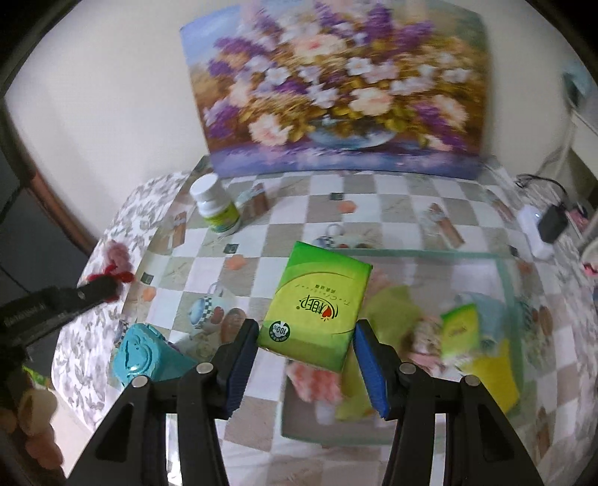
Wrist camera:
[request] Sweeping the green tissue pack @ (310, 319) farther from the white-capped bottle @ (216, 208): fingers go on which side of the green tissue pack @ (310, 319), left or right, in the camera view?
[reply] left
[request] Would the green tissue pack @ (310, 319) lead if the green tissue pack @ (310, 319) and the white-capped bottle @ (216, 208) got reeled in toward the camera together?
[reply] yes
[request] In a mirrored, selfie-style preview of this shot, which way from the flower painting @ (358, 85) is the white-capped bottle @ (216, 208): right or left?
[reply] right
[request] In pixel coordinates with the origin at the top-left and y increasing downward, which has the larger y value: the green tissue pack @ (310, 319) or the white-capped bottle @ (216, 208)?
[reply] the green tissue pack
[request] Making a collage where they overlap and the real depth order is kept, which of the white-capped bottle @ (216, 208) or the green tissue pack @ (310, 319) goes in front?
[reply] the green tissue pack
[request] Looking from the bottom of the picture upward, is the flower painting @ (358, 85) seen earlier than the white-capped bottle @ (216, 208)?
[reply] no
